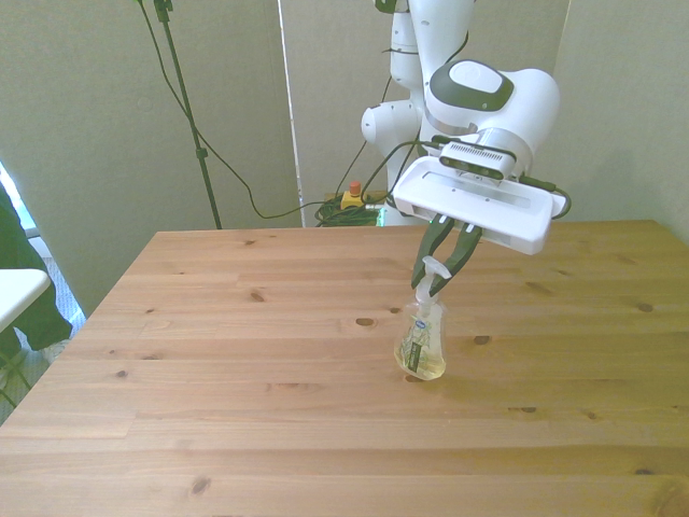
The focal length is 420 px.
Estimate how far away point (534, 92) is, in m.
0.548
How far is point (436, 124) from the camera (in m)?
0.593
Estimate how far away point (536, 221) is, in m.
0.480
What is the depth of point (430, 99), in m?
0.574
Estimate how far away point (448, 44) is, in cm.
69.5
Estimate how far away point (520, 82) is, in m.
0.560
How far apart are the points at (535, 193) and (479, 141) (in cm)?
9.6
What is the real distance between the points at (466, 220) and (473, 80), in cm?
18.8
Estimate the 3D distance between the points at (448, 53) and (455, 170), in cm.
27.6
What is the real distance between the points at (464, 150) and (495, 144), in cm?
3.8
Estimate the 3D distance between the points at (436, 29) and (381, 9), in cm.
21.6
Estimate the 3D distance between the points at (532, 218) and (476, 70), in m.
0.216
